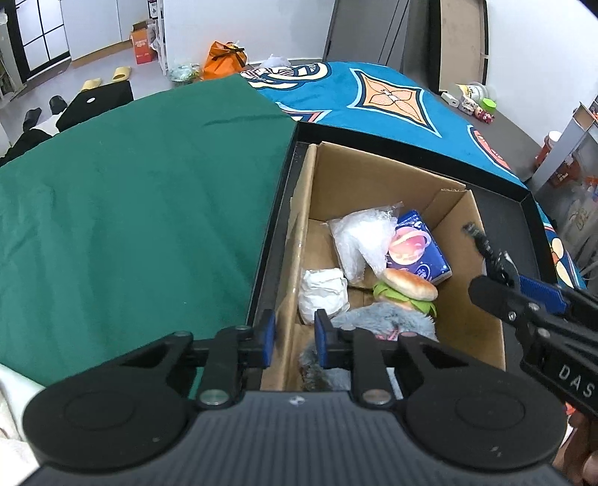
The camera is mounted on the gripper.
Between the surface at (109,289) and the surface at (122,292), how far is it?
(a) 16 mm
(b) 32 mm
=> (a) 16 mm
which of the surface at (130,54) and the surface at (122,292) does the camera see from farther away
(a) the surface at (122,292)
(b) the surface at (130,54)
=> (b) the surface at (130,54)
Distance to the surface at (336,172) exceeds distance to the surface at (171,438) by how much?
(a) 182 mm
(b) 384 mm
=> (a) 182 mm
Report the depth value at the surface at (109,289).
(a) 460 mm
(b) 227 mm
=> (b) 227 mm
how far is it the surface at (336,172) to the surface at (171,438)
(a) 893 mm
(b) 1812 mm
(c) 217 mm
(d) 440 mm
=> (c) 217 mm
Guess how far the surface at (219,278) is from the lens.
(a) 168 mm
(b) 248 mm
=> (b) 248 mm
